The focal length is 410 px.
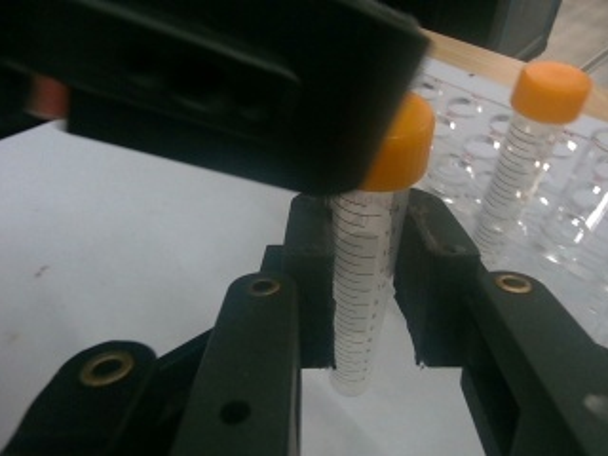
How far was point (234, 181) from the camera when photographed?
282mm

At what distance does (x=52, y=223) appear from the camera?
0.862 feet

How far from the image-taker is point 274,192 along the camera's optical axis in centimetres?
27.2

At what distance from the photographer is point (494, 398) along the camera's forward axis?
0.069 metres

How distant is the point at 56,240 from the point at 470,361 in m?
0.250

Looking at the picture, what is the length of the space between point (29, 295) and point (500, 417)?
238mm

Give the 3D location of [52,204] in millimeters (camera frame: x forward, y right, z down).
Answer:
(275, -160, -15)

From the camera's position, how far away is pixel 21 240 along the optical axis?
10.00 inches

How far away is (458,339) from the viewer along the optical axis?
8.1 centimetres

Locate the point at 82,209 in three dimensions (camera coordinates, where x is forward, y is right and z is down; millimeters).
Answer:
(269, -139, -11)

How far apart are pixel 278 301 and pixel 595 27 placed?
2.772m

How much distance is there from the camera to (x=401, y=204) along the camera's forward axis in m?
0.082

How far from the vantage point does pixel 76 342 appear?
205 millimetres

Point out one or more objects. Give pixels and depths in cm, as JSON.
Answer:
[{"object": "held tube", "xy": [369, 257], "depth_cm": 8.9}]

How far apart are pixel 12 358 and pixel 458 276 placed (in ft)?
0.702

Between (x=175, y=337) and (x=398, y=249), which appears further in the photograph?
(x=175, y=337)

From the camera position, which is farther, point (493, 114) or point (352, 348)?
point (493, 114)

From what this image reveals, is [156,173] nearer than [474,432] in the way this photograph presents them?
No
